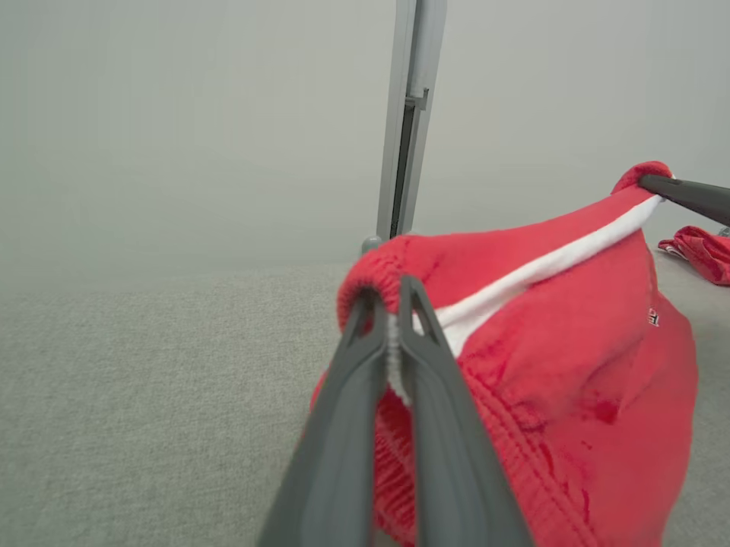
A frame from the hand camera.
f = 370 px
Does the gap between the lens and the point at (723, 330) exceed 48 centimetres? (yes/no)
no

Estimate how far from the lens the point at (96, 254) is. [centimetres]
64.2 centimetres

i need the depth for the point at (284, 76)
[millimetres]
574 millimetres

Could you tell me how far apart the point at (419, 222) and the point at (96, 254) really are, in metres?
0.572 metres

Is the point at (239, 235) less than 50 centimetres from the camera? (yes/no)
no

